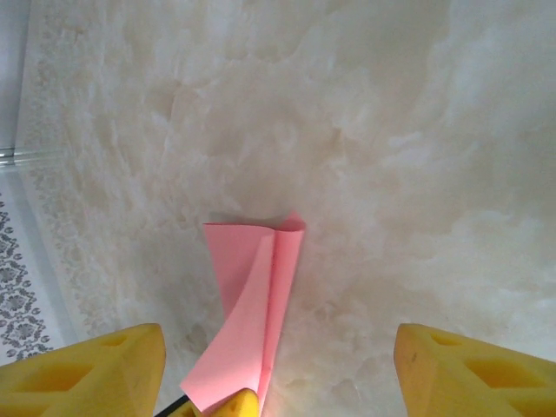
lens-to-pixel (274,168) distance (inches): 7.2
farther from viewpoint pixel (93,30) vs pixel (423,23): pixel (93,30)
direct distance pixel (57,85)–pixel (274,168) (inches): 14.4
